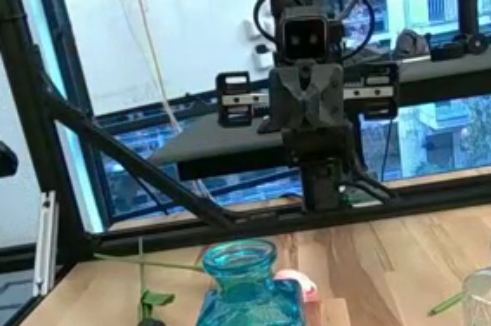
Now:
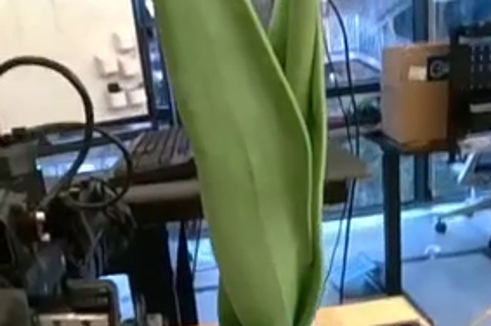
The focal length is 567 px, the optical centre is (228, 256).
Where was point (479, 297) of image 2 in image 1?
out of view
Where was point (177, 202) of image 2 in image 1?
hidden
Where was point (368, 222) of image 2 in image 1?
out of view
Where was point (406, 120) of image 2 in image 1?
out of view
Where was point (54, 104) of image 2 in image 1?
[209, 67]
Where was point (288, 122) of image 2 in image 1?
out of view
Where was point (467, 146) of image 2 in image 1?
out of view
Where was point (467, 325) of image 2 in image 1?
out of view
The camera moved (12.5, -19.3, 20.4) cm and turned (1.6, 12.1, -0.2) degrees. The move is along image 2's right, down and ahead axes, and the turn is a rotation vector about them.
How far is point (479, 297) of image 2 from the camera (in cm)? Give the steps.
In image 1: out of view, so can't triangulate
Estimated depth: about 269.4 cm
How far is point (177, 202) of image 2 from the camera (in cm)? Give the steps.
In image 1: hidden, so can't triangulate
Estimated depth: about 89.4 cm
